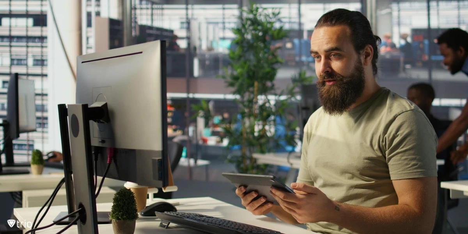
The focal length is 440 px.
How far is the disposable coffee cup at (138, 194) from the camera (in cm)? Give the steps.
Endpoints: (126, 181), (141, 210)
Physical size ≈ 13.1 cm
Size in pixels = √((141 − 126)² + (210 − 181)²) = 33 px
Distance from the camera = focal length × physical size ÷ size in pixels = 440 × 13.1 ÷ 33 = 174.7 cm
